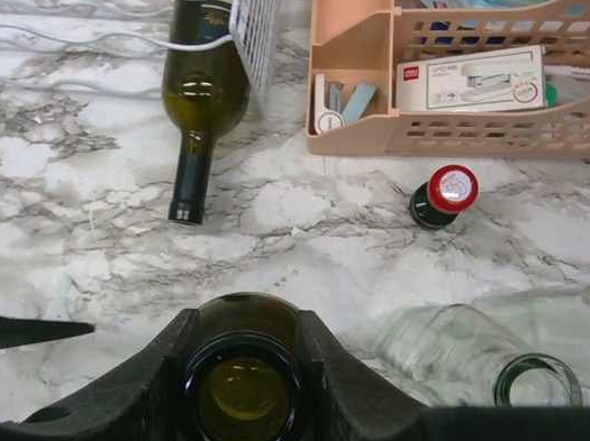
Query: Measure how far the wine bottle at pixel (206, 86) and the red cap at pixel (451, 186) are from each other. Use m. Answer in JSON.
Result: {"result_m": 0.204}
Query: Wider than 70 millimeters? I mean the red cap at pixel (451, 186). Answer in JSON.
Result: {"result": false}
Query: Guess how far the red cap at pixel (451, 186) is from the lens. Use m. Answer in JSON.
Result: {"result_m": 0.354}
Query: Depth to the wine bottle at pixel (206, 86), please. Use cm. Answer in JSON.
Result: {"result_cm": 38.8}
